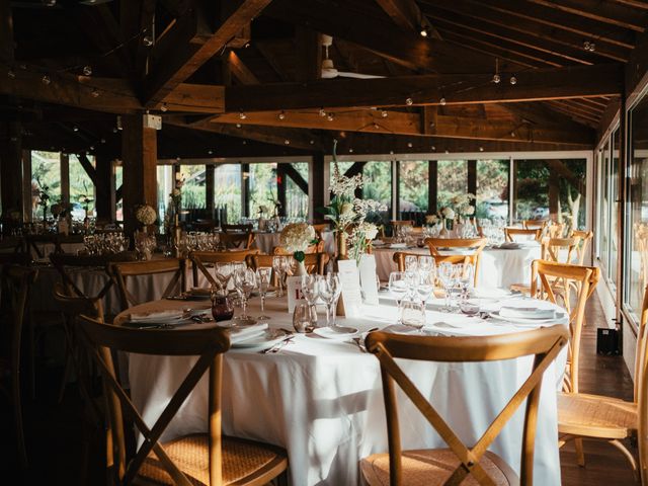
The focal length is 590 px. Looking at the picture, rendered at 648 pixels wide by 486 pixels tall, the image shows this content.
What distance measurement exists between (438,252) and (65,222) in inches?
198

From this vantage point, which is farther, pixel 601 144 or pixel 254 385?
pixel 601 144

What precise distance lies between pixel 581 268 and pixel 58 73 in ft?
19.2

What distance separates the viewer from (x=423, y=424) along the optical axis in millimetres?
2180

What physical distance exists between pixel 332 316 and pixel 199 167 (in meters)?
14.4

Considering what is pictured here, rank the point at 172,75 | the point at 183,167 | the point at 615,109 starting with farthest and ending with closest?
the point at 183,167 → the point at 615,109 → the point at 172,75

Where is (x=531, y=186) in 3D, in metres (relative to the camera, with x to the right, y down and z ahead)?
(4.68, -1.27, 13.43)

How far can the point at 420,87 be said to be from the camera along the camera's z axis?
7555 mm

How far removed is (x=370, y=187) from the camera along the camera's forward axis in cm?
1501

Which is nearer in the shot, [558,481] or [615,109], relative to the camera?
[558,481]

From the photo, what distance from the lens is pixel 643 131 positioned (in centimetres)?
494

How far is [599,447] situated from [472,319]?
1.60 m

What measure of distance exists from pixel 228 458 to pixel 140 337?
64cm

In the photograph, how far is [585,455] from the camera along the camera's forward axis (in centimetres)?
348

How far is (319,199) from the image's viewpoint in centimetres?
1498

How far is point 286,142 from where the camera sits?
43.7ft

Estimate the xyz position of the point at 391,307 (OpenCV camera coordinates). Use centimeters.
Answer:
(35, 34, 312)

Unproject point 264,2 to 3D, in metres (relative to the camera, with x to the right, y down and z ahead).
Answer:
(-0.38, -1.55, 3.84)

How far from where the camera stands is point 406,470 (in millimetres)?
1996

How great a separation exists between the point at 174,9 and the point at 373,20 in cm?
307

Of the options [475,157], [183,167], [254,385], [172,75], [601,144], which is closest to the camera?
[254,385]

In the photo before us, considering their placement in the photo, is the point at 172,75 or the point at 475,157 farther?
the point at 475,157

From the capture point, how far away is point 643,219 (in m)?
4.71
